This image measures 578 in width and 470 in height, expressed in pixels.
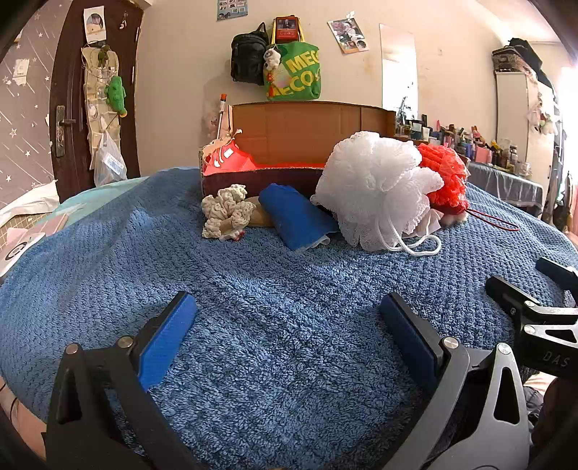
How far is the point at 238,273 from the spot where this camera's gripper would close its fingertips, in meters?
0.031

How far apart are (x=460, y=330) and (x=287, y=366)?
8.9 cm

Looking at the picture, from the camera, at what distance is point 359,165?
141mm

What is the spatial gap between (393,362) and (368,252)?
9.2 cm

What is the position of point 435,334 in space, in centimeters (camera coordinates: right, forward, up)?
(5.6, 6.4, -3.9)

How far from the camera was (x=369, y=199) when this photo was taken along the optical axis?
0.464ft

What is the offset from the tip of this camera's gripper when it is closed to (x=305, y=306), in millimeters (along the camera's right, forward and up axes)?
(10, -23, -3)

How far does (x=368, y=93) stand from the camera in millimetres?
1200

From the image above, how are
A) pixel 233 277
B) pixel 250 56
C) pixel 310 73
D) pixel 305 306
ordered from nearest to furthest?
pixel 305 306, pixel 233 277, pixel 250 56, pixel 310 73

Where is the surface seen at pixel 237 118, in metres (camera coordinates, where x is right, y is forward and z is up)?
(-0.102, 0.418, 0.235)

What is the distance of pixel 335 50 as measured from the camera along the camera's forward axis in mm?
1067

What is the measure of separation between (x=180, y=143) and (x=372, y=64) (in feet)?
4.637

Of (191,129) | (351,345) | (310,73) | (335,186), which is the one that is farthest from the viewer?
(191,129)

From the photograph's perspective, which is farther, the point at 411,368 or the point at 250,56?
the point at 250,56

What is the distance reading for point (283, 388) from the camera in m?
0.067

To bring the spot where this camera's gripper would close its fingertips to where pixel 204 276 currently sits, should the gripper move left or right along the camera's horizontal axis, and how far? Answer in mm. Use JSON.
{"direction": "left", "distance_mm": 50}

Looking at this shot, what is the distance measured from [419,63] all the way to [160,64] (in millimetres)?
1852

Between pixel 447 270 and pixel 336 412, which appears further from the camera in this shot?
pixel 447 270

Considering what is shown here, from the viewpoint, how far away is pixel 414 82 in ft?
3.747

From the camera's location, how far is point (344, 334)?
9.0cm

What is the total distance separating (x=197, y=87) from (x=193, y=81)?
0.057m

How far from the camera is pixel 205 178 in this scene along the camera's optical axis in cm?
21.7

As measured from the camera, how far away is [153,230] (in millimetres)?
180

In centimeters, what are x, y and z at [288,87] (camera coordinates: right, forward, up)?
(0.7, 107.0, 80.4)

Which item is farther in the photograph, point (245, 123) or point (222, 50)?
point (222, 50)

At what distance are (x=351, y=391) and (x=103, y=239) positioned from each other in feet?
0.766

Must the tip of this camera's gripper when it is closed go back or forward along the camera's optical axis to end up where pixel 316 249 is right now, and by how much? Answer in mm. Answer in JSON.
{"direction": "forward", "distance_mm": 28}
